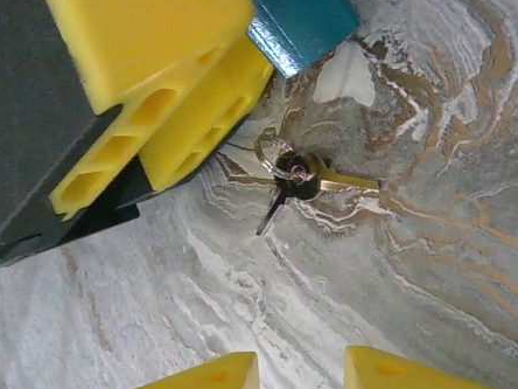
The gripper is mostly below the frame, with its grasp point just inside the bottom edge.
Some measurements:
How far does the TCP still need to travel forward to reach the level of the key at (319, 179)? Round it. 0.05 m
